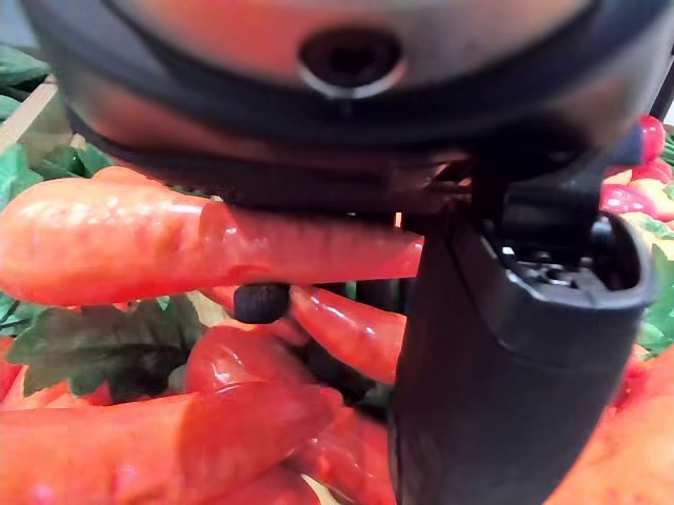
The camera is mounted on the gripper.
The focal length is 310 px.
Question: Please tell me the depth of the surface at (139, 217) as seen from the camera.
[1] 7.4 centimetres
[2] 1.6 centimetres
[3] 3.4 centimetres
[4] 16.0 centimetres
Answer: 1

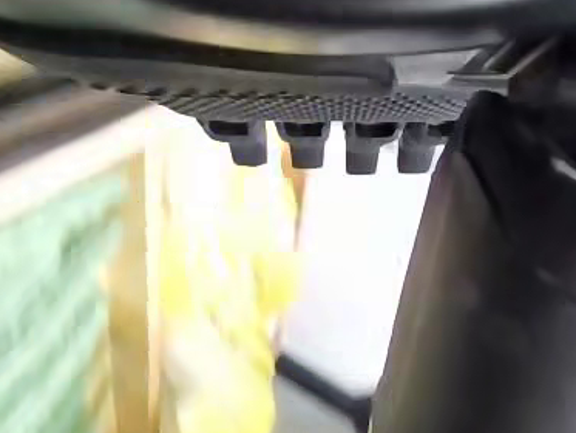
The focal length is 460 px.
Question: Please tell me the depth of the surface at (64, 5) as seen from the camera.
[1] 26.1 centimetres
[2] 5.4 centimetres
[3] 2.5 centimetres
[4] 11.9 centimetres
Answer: 2

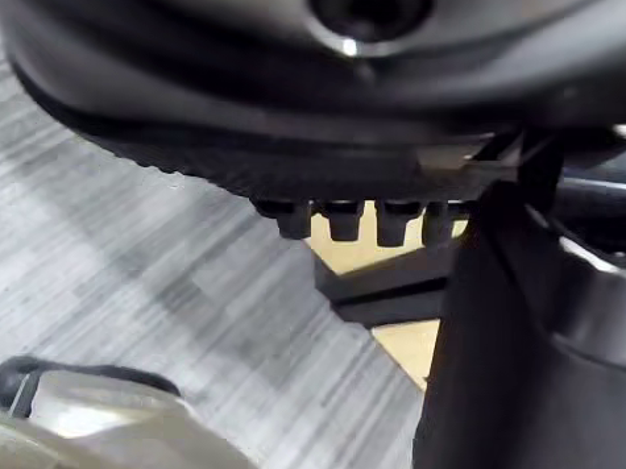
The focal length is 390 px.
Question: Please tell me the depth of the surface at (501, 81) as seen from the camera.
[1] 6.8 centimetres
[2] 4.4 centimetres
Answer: 2

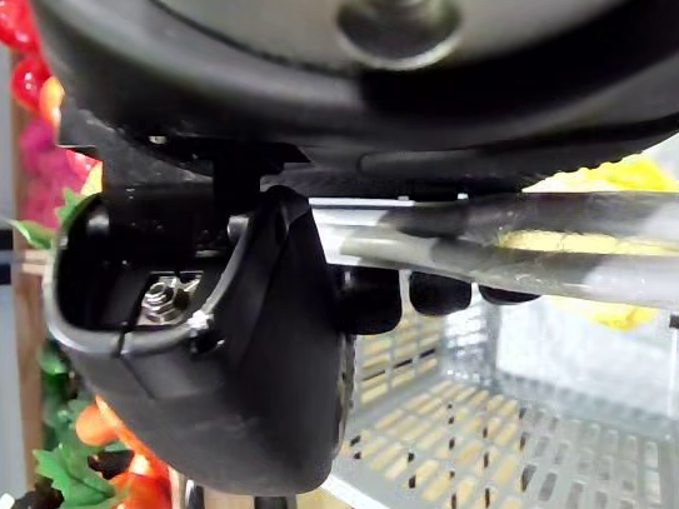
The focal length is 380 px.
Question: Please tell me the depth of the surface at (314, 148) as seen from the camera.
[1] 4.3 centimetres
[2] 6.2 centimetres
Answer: 2

